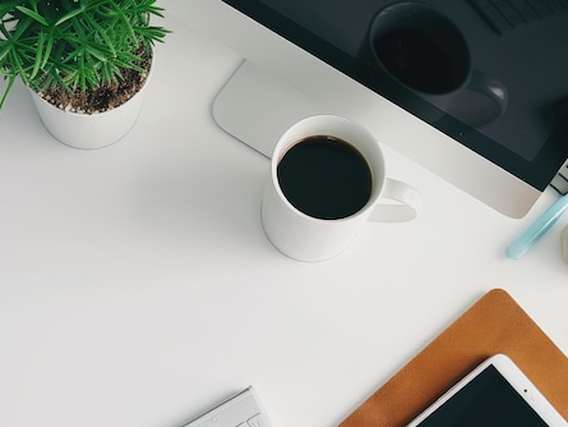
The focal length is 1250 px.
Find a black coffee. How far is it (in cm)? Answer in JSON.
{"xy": [324, 178], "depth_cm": 107.2}
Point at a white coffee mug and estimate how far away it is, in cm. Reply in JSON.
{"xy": [337, 229], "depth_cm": 105.8}
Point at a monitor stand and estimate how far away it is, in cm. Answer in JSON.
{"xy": [261, 108], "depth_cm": 115.9}
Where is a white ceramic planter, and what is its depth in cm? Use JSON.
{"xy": [91, 122], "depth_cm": 109.2}
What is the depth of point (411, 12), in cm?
94.8
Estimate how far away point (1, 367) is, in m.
1.068
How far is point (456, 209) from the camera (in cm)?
116.4
